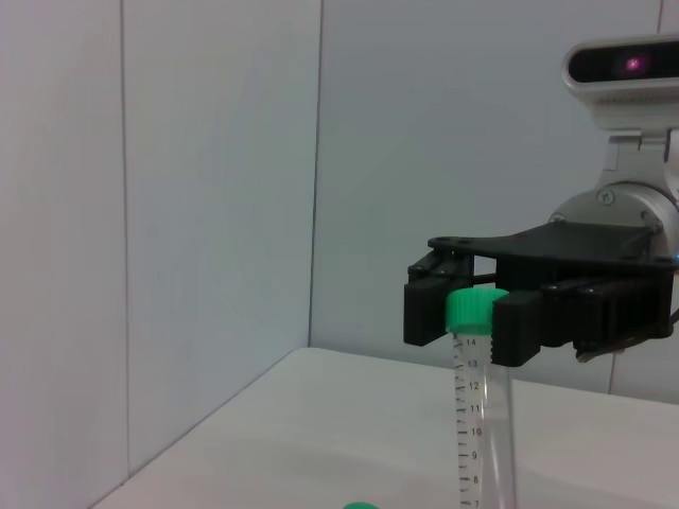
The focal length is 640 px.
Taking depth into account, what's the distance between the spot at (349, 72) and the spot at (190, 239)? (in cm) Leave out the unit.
35.2
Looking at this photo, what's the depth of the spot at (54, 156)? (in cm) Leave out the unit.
42.2
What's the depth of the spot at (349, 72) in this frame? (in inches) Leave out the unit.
32.1
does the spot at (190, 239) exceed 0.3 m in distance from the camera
yes
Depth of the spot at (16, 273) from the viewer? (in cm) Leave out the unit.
40.3
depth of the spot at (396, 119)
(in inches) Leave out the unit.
31.8
